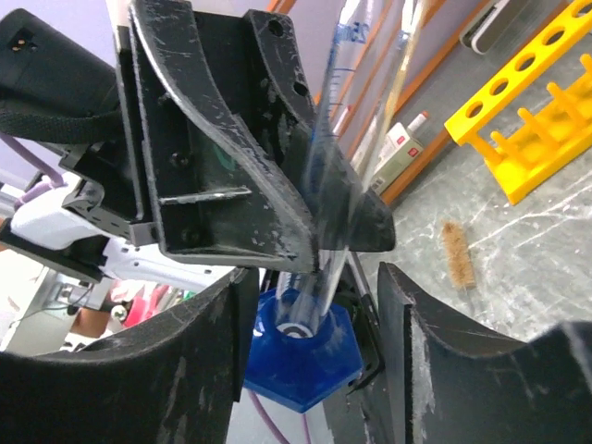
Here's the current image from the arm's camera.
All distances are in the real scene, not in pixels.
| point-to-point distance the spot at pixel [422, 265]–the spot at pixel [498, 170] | 0.147 m |
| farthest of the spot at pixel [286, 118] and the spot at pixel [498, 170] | the spot at pixel [498, 170] |
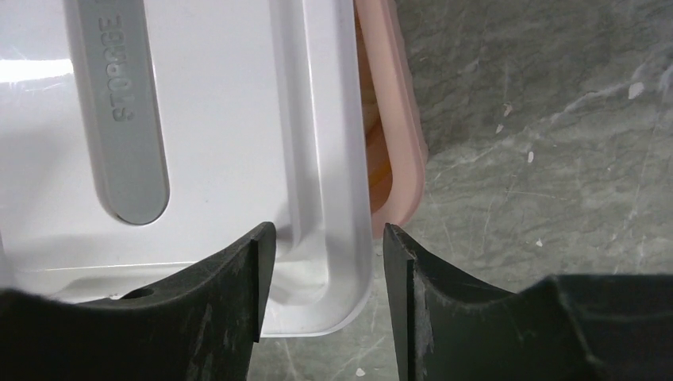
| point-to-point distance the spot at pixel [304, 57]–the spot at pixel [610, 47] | 0.221 m |
